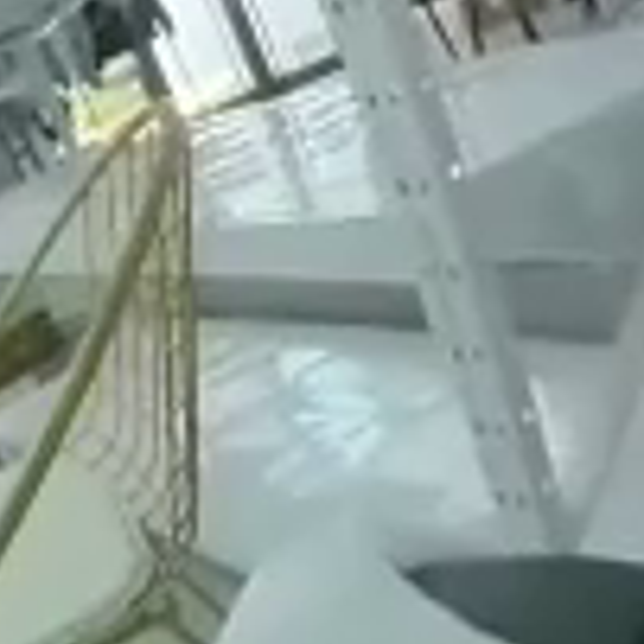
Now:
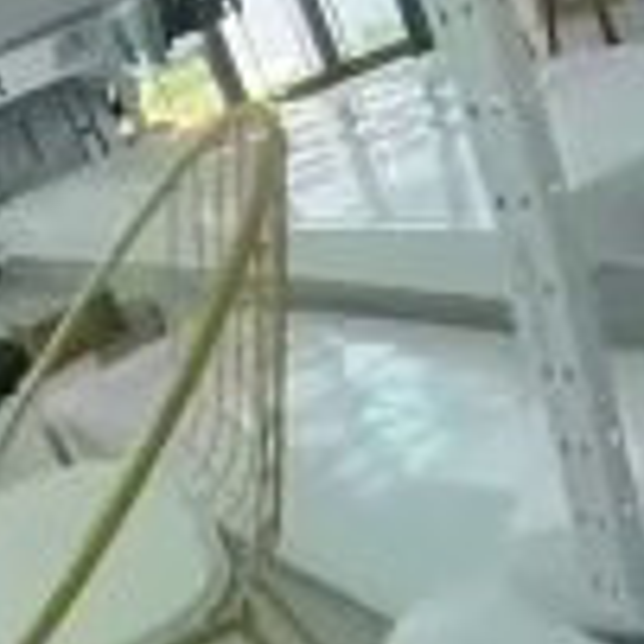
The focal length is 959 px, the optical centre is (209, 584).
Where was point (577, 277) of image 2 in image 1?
[482, 261]
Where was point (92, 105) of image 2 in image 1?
[26, 127]
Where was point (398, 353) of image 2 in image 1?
[332, 357]
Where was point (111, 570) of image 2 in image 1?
[20, 562]
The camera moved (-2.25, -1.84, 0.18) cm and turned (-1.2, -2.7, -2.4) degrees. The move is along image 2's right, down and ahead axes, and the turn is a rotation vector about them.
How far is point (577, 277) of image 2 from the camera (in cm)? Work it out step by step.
Same point in image 1: (482, 261)
Lens distortion: too large to triangulate
Depth ≈ 57.8 cm
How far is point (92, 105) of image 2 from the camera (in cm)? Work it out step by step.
Same point in image 1: (26, 127)
Lens distortion: too large to triangulate
Depth ≈ 499.5 cm
